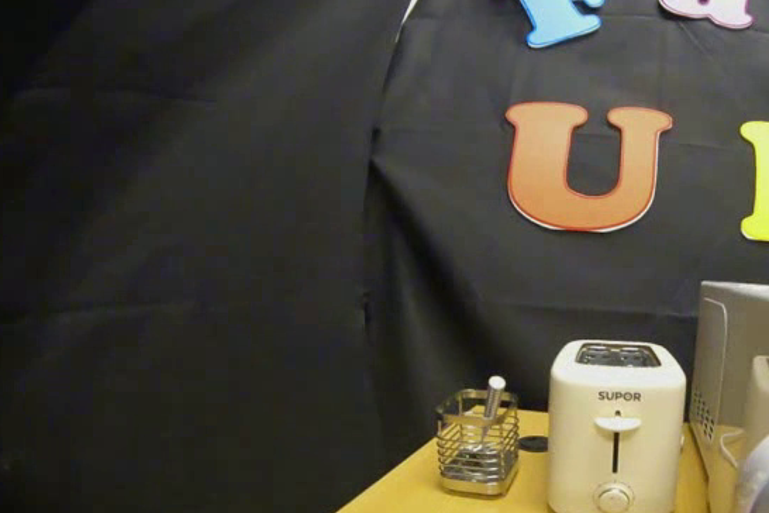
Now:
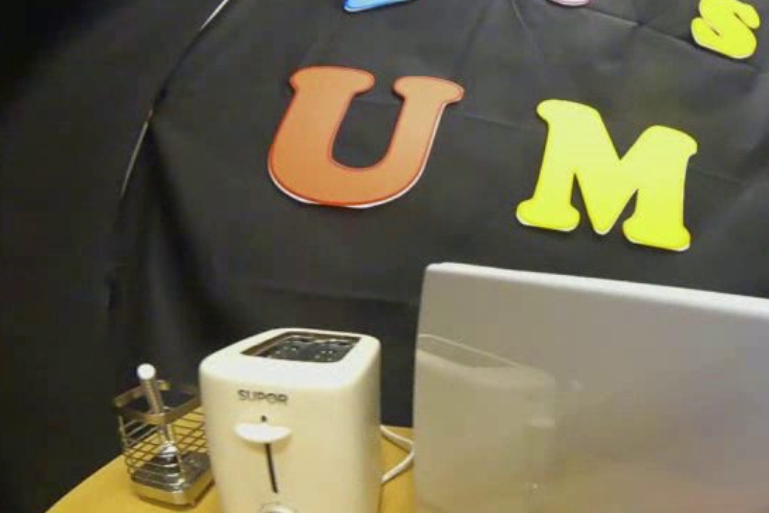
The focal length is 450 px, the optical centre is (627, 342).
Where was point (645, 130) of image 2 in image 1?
out of view
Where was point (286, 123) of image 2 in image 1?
[516, 157]
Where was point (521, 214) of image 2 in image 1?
[746, 230]
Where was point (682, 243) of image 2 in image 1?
out of view
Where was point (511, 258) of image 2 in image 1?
[744, 270]
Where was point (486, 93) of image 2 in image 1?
[692, 119]
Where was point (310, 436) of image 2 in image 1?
[654, 425]
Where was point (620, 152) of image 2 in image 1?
out of view
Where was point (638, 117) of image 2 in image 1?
out of view
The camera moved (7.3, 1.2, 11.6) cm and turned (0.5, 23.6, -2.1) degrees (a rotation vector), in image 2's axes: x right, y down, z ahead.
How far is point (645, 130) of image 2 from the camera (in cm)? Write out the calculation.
In image 1: out of view, so can't triangulate
Depth by eye ≈ 77.9 cm
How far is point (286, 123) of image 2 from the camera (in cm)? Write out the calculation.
In image 1: (516, 157)
Lens distortion: too large to triangulate
Depth by eye ≈ 47.5 cm
